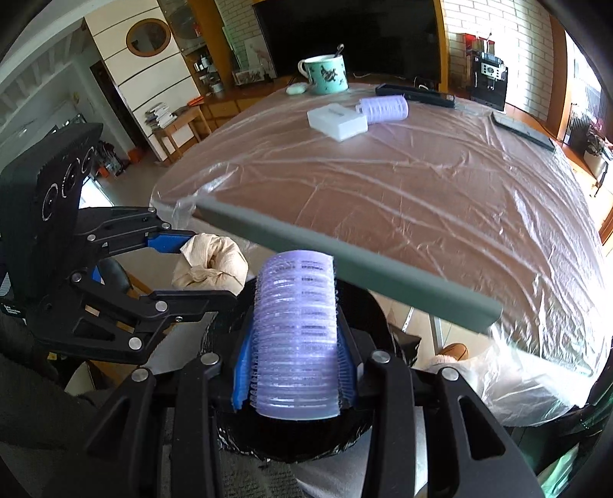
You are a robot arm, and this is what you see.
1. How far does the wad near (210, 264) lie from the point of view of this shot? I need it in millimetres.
154 millimetres
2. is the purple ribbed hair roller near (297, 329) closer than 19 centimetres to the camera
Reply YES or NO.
YES
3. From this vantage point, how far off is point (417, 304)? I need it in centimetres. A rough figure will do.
15 centimetres
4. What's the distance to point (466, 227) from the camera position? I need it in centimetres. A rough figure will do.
16 centimetres
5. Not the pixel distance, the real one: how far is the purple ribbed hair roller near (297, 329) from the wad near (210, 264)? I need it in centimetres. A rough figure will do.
9 centimetres
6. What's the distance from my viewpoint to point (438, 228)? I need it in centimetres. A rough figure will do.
17 centimetres
